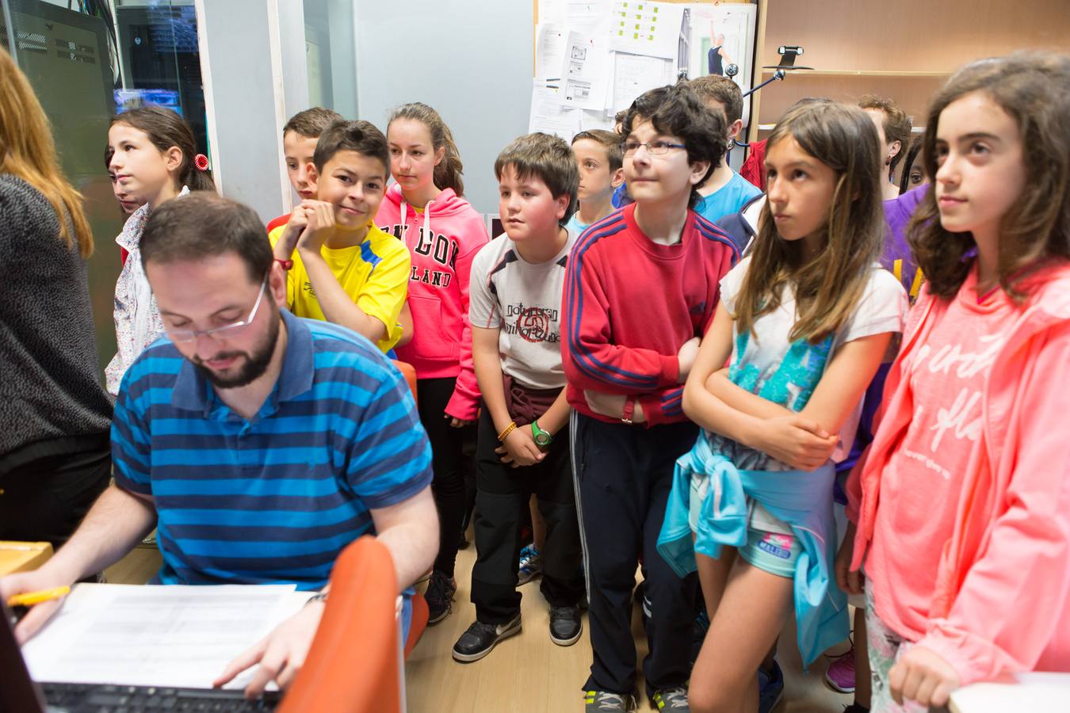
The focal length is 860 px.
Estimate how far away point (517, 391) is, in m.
2.096
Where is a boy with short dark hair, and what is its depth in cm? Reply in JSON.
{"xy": [525, 394], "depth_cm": 208.5}
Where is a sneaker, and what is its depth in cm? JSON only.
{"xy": [483, 639], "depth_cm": 211.7}
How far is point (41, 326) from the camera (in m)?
1.525
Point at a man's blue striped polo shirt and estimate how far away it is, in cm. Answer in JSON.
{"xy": [269, 458], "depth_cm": 127.3}
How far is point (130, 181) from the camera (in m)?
2.024
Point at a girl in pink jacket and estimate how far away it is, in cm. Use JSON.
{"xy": [436, 312], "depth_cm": 229.4}
